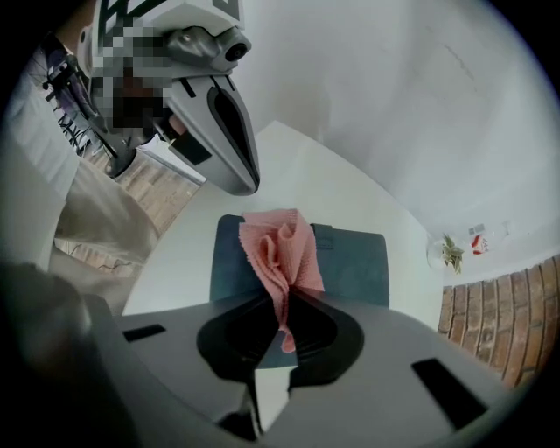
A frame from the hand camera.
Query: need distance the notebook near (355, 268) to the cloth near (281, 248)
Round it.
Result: About 9 cm.
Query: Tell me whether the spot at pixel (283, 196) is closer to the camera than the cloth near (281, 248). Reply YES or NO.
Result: NO.
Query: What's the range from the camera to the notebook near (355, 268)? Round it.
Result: About 13 cm.
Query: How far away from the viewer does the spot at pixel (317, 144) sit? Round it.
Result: About 23 cm.
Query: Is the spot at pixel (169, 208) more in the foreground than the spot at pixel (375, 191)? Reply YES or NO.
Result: NO.
